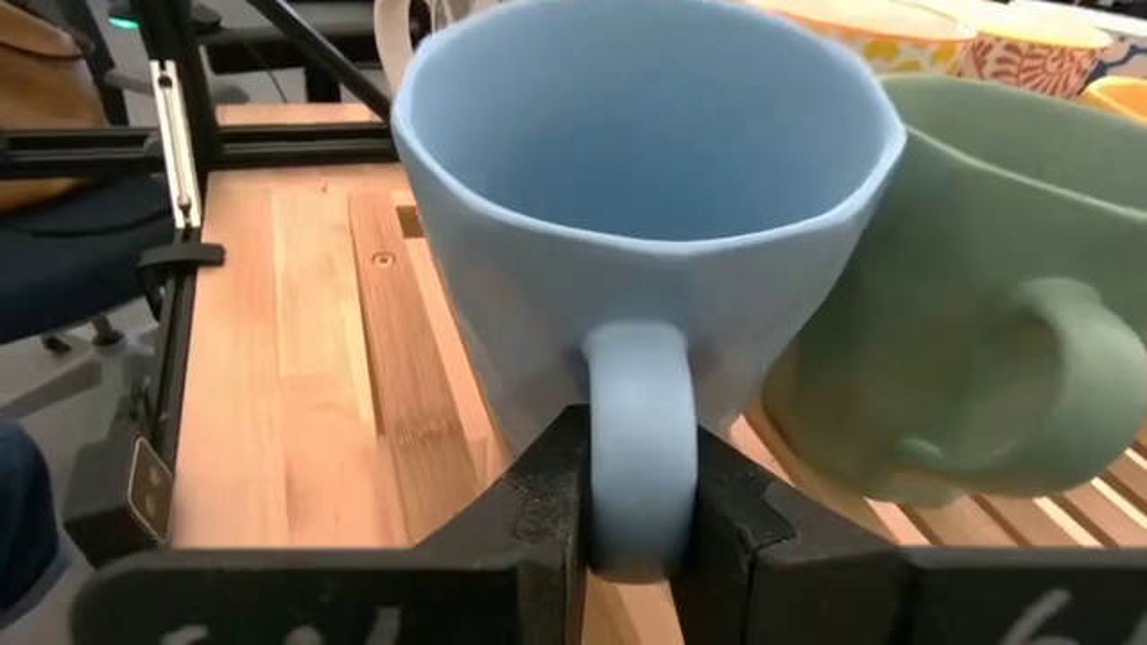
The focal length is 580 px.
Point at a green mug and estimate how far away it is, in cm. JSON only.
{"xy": [970, 307], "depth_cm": 11.9}
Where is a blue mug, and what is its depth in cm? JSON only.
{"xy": [647, 197], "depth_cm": 15.9}
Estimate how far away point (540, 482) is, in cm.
7.3
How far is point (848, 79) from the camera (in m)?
0.119
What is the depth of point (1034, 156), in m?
0.160
